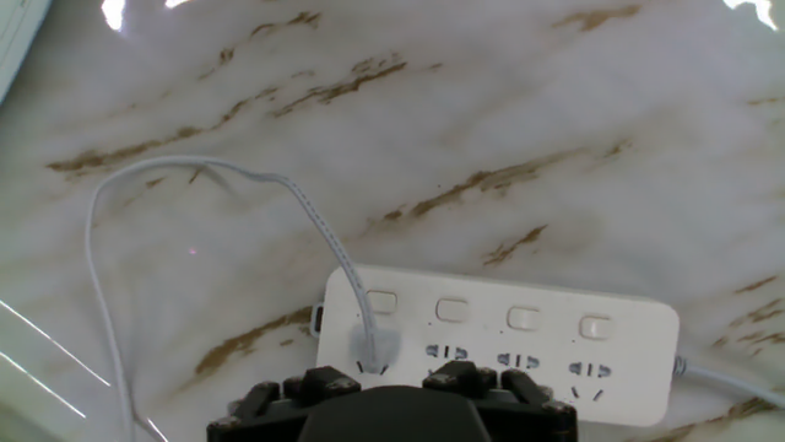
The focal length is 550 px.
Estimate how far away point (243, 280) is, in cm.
34.9
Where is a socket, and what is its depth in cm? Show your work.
Pixel: (590, 341)
Opposite edges: (322, 324), (673, 366)
Span in the image = √((673 − 322)² + (366 − 324)²) = 354 px
True span ≈ 20.7 cm
Depth = focal length × true span ÷ span in the image = 550 × 20.7 ÷ 354 = 32.2 cm
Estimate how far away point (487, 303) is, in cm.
32.5
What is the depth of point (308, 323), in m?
0.351
